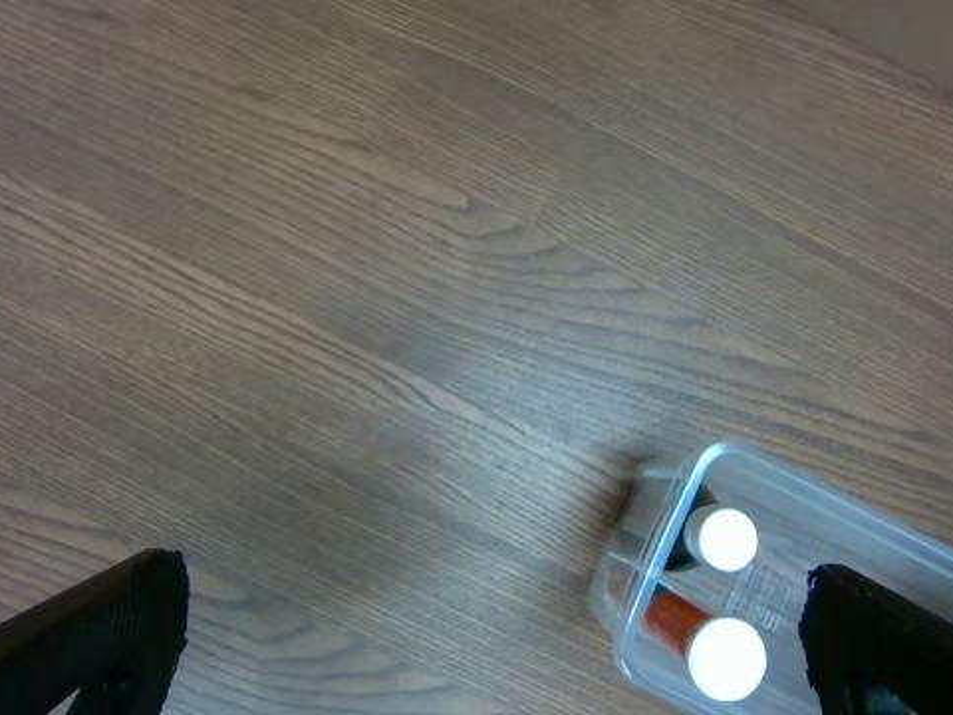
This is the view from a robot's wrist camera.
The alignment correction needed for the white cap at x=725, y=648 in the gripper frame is 10.2 cm right and 16.3 cm down.
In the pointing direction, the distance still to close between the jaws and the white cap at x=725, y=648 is 12.4 cm.
